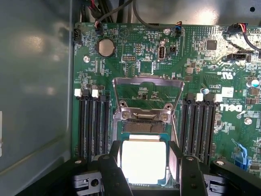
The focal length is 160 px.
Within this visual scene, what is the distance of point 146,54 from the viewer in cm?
18.8

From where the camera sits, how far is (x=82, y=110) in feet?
0.64

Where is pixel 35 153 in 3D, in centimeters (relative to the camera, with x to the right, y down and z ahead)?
(-8.2, 4.6, 13.9)

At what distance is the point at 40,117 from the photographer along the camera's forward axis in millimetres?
143

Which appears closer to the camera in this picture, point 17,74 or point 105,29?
point 17,74

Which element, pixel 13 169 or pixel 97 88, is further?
pixel 97 88

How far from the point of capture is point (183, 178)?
0.08 metres

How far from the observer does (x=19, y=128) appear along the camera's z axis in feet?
0.39

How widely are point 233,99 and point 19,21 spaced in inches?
8.57

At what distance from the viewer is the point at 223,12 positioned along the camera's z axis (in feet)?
0.62

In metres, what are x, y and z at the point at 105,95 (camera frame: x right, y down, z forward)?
(-0.028, -0.005, 0.180)

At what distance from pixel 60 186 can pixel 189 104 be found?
145 mm

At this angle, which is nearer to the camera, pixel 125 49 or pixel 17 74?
pixel 17 74

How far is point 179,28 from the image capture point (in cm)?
16.4

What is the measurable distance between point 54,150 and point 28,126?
5.3cm

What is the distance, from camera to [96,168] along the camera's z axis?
10.3 cm

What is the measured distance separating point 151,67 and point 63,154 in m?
0.15
